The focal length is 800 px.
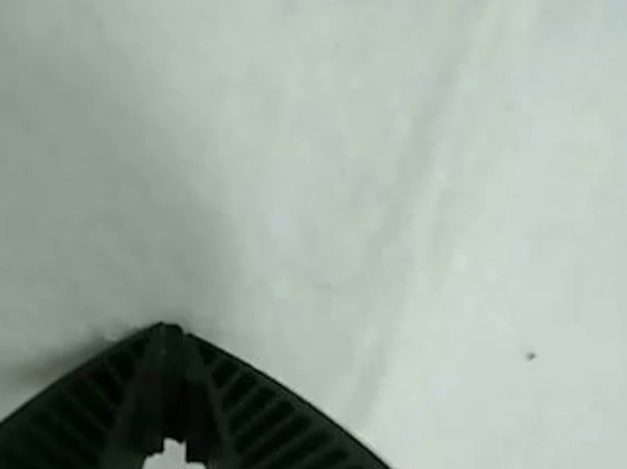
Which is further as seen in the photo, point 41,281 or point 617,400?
point 617,400

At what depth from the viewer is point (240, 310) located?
0.141 meters

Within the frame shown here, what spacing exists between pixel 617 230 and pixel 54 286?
0.325 ft

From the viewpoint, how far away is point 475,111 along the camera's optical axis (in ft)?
0.454

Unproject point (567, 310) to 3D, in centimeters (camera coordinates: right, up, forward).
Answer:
(4.6, -1.4, 15.5)

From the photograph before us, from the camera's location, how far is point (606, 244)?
0.498ft

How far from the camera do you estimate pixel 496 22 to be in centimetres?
13.4

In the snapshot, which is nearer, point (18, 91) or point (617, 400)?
point (18, 91)

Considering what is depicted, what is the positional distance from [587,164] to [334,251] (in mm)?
45

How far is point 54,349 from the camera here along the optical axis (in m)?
0.136

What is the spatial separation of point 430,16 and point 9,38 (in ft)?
0.217

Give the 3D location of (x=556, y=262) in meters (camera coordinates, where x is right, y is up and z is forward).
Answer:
(0.043, -0.005, 0.151)

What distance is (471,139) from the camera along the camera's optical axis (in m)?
0.140

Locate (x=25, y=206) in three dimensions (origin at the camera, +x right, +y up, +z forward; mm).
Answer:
(-47, 5, 127)

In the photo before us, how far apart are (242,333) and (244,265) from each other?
13mm

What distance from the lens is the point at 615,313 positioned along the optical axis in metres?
0.157

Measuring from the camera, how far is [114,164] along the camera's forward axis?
0.128m

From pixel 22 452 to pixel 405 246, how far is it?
75mm

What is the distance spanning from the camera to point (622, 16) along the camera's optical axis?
13.8cm

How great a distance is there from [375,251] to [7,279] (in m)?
0.063
